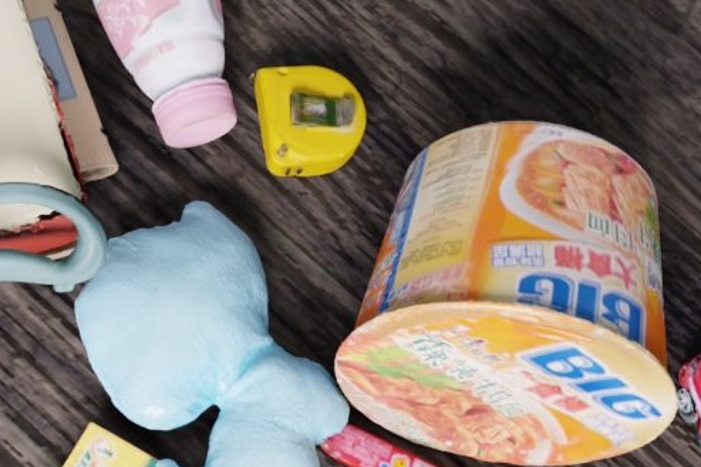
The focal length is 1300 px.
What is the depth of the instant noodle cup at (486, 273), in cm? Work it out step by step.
Edges: (509, 121), (509, 465)
Real span ≈ 16.0 cm
Apparent span = 465 - 121 = 344 px
Distance = focal length · real span / apparent span = 1300 · 16.0 / 344 = 60.5 cm
